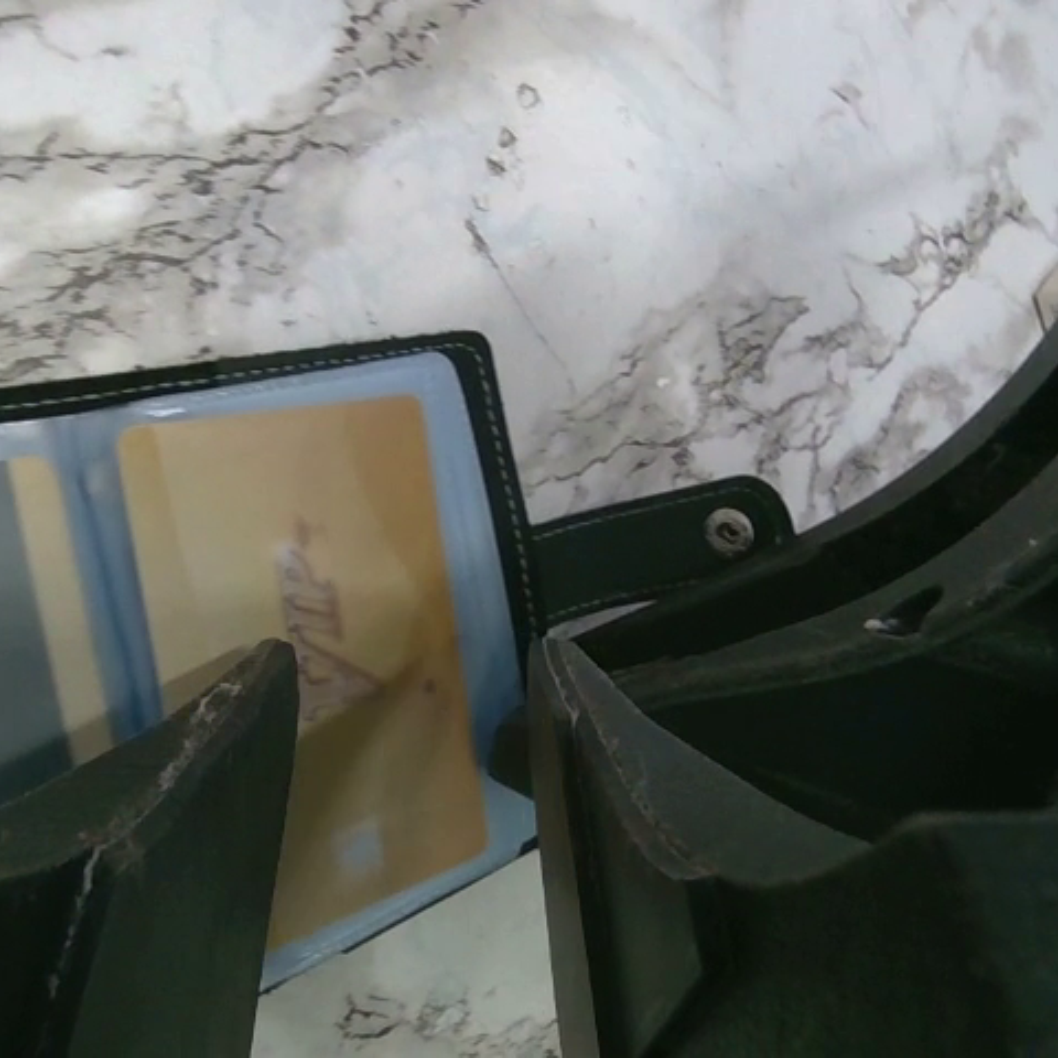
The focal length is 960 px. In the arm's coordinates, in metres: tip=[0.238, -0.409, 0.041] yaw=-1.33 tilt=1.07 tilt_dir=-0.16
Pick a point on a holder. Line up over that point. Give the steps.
Holder: at (29, 642)
Going straight down, the gripper lands at: (366, 656)
Gap right in the picture ≈ -0.053 m
Gap up in the picture ≈ 0.003 m
Picture right, in the arm's axes = (cos(yaw), sin(yaw)) = (cos(-1.33), sin(-1.33)) = (0.238, -0.971)
Picture up, in the arm's axes = (-sin(yaw), cos(yaw)) = (0.971, 0.238)
Move = gap right × picture right + gap up × picture up = -0.053 × (0.238, -0.971) + 0.003 × (0.971, 0.238) = (-0.010, 0.052) m
New position = tip + move = (0.238, -0.409) + (-0.010, 0.052) = (0.228, -0.357) m
Distance to move = √((-0.010)² + 0.052²) = 0.053 m
Lined up before the move (within 0.02 m)? 0.053 ≥ 0.02, so no
